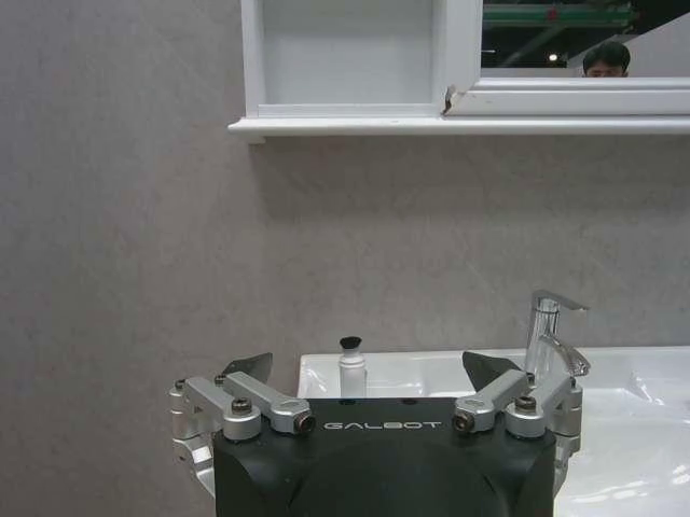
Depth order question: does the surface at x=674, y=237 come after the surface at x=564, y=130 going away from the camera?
yes
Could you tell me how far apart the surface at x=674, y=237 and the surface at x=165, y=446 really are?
99.4 centimetres
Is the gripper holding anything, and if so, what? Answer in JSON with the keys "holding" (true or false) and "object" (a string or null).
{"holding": false, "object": null}
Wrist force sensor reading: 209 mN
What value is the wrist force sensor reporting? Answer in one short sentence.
The wrist force sensor is reporting 209 mN.
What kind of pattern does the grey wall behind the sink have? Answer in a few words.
Faint, mottled, stone-like pattern
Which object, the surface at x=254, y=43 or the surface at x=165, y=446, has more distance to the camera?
the surface at x=165, y=446
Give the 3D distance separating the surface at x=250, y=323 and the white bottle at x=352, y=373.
24.0 centimetres
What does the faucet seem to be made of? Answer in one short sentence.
It seems to be made of shiny, chrome-finished metal.
